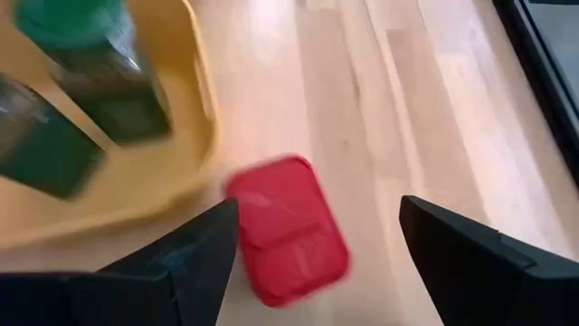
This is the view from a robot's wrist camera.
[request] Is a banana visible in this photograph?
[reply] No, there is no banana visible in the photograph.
[request] Ranking point [37, 225] and point [454, 267] by distance from the camera, which comes out farther?
[reply] That's point [37, 225].
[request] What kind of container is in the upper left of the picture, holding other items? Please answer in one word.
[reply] Tray
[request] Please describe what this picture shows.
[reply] The picture shows a red rectangular object with rounded corners on a light wooden surface between two black gripper fingers, beside a yellowish container holding green-lidded items.
[request] Camera distance of the red block at [285, 225] (centimetres)? Round it.
[reply] Close to 13cm.
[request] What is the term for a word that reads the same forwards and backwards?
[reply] Such a word is called a palindrome.
